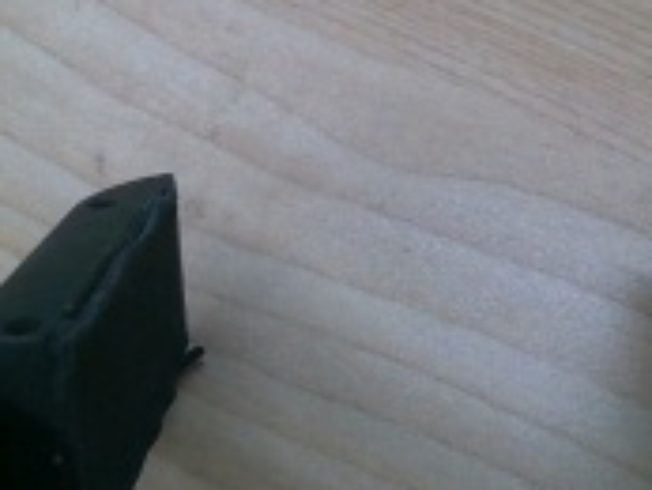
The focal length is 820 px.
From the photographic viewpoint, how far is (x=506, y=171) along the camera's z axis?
0.388 ft

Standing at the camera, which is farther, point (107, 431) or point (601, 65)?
point (601, 65)

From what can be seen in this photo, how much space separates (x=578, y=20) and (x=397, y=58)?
0.031 metres

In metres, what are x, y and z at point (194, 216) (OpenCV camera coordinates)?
(-0.018, -0.004, 0.117)

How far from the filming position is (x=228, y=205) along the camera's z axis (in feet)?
0.385

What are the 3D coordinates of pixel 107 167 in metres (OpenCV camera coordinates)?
(-0.032, -0.011, 0.121)

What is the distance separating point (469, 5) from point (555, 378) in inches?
2.46

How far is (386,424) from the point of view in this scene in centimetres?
10.4

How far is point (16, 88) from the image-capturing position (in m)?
0.127

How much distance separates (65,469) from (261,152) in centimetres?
6.3

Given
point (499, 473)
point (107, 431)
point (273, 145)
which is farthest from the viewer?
point (273, 145)

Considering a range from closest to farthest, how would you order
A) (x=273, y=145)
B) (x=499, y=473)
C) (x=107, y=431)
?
(x=107, y=431), (x=499, y=473), (x=273, y=145)

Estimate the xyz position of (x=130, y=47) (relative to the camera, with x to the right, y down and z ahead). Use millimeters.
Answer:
(-31, -32, 130)

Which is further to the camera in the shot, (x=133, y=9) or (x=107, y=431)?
(x=133, y=9)

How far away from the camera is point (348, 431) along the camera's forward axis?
10.4cm

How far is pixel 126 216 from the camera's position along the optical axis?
0.271 ft

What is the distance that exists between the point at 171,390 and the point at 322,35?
61 millimetres

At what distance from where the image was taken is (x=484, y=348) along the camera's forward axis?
0.352 feet

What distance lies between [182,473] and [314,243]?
34mm

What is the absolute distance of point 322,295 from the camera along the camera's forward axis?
11.1 cm

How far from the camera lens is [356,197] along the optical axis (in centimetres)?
11.7

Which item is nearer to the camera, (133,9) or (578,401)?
(578,401)
